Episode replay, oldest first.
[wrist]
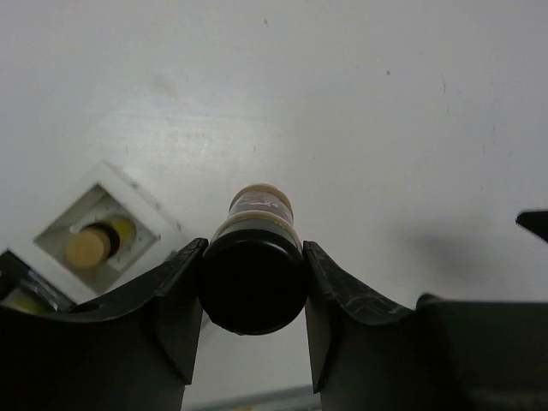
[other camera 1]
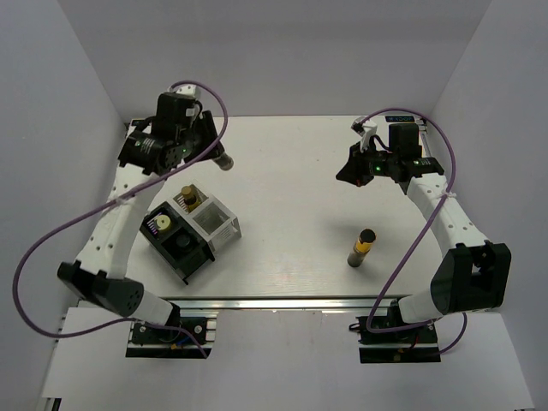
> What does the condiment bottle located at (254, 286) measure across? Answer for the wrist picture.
roughly 4 cm
